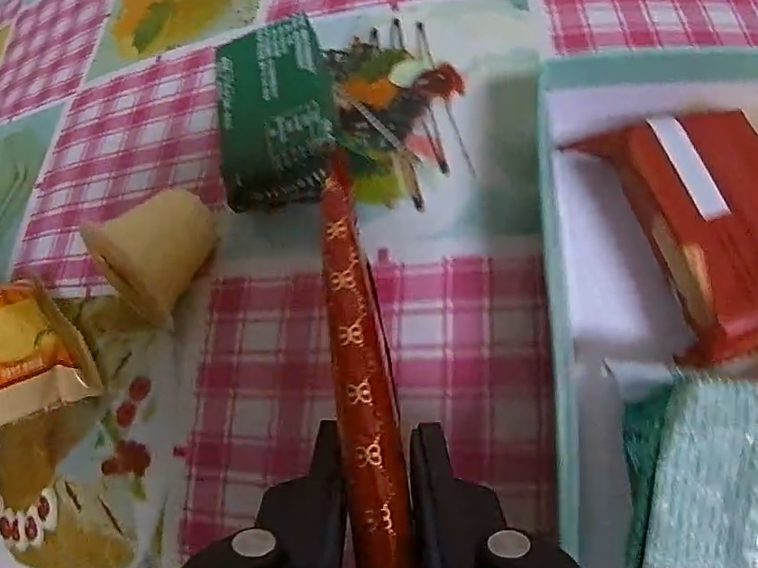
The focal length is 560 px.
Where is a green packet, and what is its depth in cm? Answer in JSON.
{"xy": [275, 85], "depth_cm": 18.3}
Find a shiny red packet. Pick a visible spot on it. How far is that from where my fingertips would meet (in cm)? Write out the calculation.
Where the fingertips would meet: pixel (377, 443), depth ≈ 12.9 cm
Shiny red packet: pixel (375, 475), depth ≈ 9.5 cm
Ahead = object depth − fingertip depth = 9.5 − 12.9 = -3.4 cm
Right of the fingertips ≈ -0.1 cm
Down from the fingertips ≈ -0.4 cm
Total distance = √(ahead² + right² + down²) = √((-3.4)² + (-0.1)² + (-0.4)²) = 3.4 cm
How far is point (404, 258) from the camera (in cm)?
17.1
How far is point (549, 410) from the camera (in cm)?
14.2
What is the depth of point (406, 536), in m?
0.090
